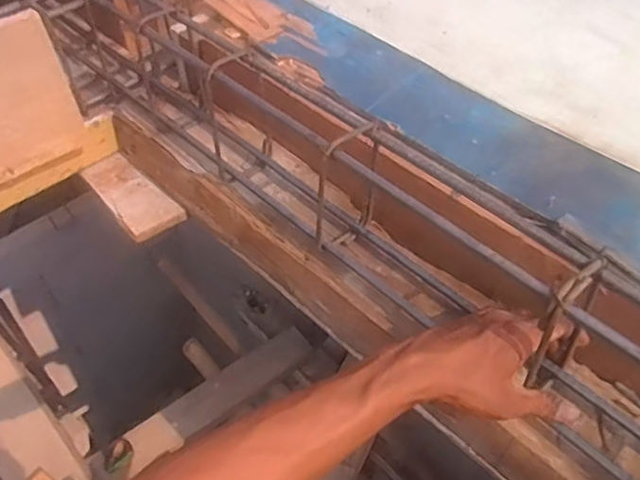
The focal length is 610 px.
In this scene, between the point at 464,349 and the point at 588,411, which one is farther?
the point at 588,411

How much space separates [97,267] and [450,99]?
6.882ft

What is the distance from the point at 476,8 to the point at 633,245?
16.78 inches

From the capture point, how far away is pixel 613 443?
516 millimetres

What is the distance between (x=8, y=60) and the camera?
654mm

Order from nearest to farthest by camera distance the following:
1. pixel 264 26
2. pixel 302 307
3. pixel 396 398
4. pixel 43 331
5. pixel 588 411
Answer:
pixel 396 398, pixel 588 411, pixel 302 307, pixel 264 26, pixel 43 331

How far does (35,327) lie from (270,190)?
6.741ft

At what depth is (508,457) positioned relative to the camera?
533 millimetres

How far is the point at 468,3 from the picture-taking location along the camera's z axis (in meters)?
0.83

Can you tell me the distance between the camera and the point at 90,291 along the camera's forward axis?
2518mm

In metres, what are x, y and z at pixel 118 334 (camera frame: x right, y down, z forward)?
(-0.893, 0.421, 2.718)

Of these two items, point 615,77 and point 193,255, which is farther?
point 193,255

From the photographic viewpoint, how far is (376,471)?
5.429 feet

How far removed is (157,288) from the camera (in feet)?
8.84

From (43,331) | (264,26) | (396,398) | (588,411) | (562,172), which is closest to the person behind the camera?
(396,398)

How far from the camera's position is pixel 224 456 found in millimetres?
406

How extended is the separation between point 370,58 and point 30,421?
1.32 metres

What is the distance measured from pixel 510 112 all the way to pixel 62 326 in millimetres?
2288

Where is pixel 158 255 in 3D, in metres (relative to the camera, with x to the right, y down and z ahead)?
(-0.677, 0.065, 2.567)

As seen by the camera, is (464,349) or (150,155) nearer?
(464,349)

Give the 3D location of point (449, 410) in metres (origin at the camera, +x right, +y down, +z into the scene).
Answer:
(0.122, 0.161, 0.577)

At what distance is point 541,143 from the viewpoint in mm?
626

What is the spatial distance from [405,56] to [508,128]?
6.88 inches
